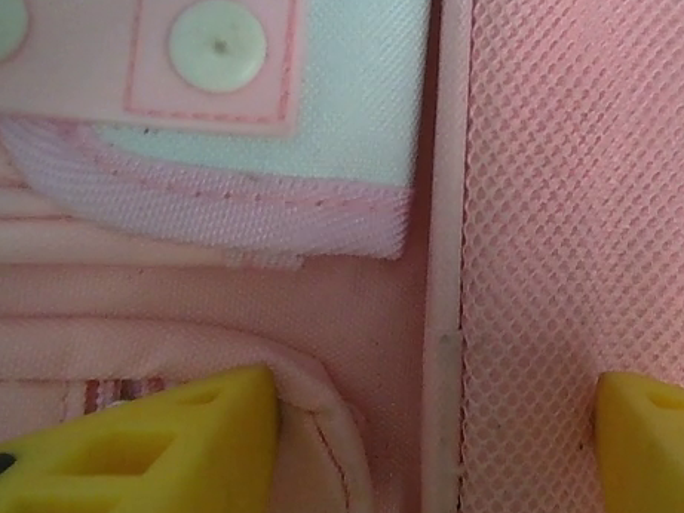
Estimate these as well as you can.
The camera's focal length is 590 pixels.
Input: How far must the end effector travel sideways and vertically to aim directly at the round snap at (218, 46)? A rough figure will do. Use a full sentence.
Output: Aiming the tool tip at the round snap at (218, 46) without moving forward requires 1 inch left and 2 inches up.
